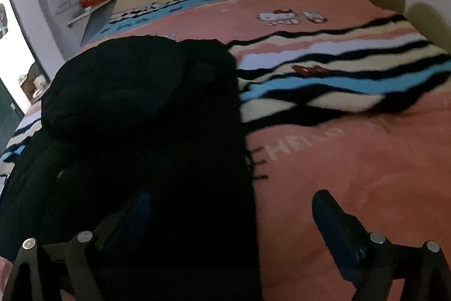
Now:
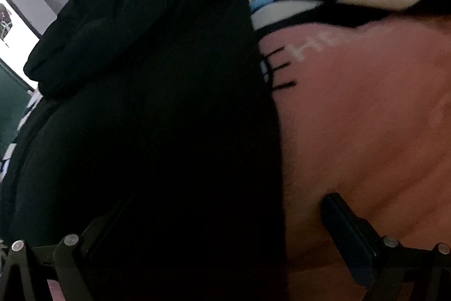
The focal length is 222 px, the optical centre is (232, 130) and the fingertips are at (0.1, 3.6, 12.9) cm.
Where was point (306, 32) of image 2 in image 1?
[280, 134]
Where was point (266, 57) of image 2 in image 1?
[250, 153]
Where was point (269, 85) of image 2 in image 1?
[250, 174]
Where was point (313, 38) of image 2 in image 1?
[284, 141]
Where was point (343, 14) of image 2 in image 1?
[311, 113]
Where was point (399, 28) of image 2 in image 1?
[351, 131]
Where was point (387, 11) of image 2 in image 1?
[346, 112]
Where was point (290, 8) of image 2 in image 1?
[271, 107]
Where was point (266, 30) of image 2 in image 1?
[251, 125]
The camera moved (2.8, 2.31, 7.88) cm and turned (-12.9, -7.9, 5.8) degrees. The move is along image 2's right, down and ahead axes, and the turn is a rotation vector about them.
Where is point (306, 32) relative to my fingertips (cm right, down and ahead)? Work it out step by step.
Match in image 1: (280, 134)
Lens distortion: too large to triangulate
Depth: about 16.7 cm
Right of the camera: about 6.3 cm
Down from the camera: about -8.3 cm
From the fingertips = (right, down, depth) - fingertips = (6.3, -8.3, 16.7) - (0.1, 3.6, 12.9) = (6.2, -11.9, 3.8) cm
Between the fingers? no
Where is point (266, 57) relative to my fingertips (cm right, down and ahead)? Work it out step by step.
Match in image 1: (250, 153)
Lens distortion: too large to triangulate
Depth: about 16.0 cm
Right of the camera: about 2.6 cm
Down from the camera: about -5.5 cm
From the fingertips = (right, down, depth) - fingertips = (2.6, -5.5, 16.0) - (0.1, 3.6, 12.9) = (2.5, -9.1, 3.1) cm
Between the fingers? no
